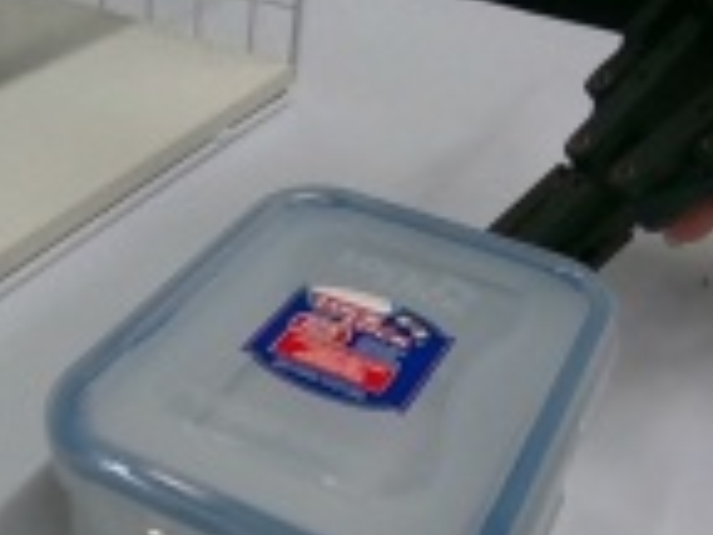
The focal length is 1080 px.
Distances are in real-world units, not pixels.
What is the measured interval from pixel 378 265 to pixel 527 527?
80 millimetres

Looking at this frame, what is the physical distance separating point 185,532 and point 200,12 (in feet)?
1.126

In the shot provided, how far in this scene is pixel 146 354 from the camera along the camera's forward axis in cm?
22.0

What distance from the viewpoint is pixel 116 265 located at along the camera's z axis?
1.098ft

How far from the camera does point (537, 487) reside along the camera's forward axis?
20.5cm

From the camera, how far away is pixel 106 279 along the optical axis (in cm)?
32.7

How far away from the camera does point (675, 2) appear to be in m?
0.308

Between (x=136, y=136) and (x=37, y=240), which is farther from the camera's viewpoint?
(x=136, y=136)

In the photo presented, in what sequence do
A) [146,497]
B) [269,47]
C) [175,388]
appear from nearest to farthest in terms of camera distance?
1. [146,497]
2. [175,388]
3. [269,47]

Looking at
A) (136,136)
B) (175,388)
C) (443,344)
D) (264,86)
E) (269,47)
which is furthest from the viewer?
(269,47)

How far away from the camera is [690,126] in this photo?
0.927 feet

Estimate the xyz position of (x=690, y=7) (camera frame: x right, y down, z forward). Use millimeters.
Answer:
(88, -69, 308)

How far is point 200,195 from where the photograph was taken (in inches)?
14.85

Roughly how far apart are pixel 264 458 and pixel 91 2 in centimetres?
35.9

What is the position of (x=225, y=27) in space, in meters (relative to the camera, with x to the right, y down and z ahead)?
(-0.062, -0.111, 0.504)

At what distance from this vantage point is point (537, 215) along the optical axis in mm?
295

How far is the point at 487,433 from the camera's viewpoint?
214 mm

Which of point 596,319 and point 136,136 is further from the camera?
point 136,136

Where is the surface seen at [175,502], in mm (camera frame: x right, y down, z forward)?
(-32, 42, 187)

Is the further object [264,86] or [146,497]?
[264,86]

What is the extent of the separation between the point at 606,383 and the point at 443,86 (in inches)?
8.00

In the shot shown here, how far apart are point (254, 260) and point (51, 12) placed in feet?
0.873

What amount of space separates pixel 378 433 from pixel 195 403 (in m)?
0.036
